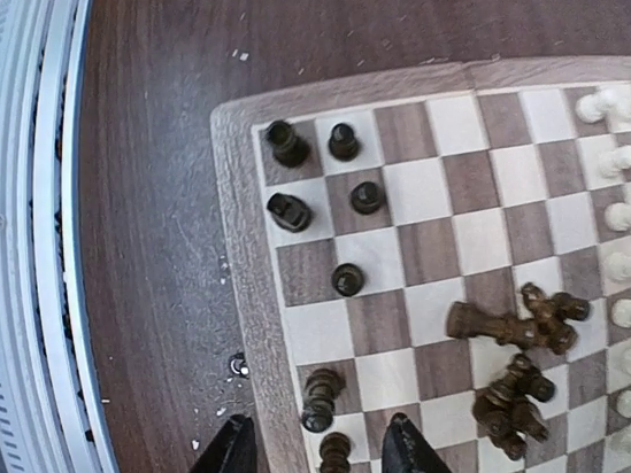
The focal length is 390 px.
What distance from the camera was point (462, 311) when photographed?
17.0 cm

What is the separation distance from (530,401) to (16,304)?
13.55 inches

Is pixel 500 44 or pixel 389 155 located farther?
pixel 500 44

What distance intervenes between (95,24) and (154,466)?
0.325 m

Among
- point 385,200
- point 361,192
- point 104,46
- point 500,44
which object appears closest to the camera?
point 361,192

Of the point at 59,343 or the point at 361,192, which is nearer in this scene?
the point at 361,192

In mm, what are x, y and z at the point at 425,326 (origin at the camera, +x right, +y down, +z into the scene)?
(55, 45, 186)

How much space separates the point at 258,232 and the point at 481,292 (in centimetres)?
11.7

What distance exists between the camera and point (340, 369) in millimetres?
188

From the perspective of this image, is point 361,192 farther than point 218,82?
No

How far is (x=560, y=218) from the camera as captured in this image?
0.182 metres

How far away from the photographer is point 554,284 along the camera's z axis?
0.594ft

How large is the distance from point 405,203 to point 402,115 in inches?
1.81

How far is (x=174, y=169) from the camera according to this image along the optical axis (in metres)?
0.225

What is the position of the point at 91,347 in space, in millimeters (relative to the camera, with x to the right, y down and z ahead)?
(-149, 75, 225)

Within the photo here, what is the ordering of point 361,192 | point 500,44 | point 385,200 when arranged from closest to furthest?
point 361,192 → point 385,200 → point 500,44

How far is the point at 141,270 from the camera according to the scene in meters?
0.224

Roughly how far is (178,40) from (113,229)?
5.21 inches

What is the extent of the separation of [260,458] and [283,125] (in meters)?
0.193

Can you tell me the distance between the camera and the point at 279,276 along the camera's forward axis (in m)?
0.193

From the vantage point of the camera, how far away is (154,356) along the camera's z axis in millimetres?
221

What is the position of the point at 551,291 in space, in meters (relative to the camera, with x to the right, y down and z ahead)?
(0.125, 0.030, 0.181)

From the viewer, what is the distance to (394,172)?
0.623 ft
